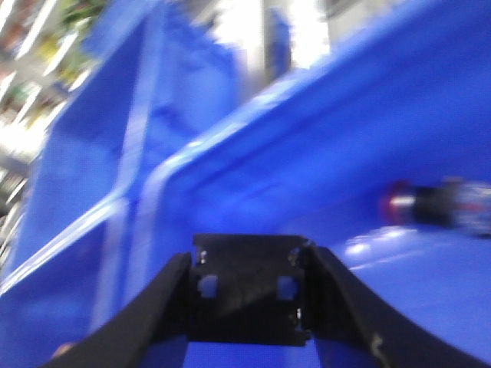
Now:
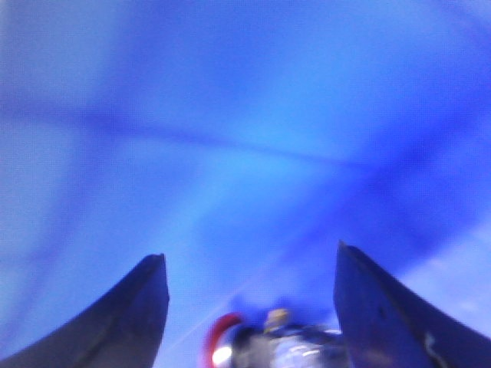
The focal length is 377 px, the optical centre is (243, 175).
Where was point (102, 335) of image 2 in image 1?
on the gripper
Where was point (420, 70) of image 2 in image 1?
out of view
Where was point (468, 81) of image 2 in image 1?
out of view
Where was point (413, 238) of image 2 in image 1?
out of view
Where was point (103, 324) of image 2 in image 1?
on the gripper
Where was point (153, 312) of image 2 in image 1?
on the gripper
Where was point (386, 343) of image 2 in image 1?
on the gripper
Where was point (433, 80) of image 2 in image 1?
out of view
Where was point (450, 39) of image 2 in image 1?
out of view
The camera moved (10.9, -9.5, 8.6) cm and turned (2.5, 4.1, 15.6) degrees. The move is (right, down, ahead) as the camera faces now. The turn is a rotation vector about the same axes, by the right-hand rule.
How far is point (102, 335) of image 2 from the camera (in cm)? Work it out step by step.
In image 1: it moves with the camera, so can't triangulate
Estimated depth ≈ 7.2 cm
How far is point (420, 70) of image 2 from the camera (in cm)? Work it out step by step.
In image 1: out of view, so can't triangulate
Estimated depth ≈ 12.3 cm
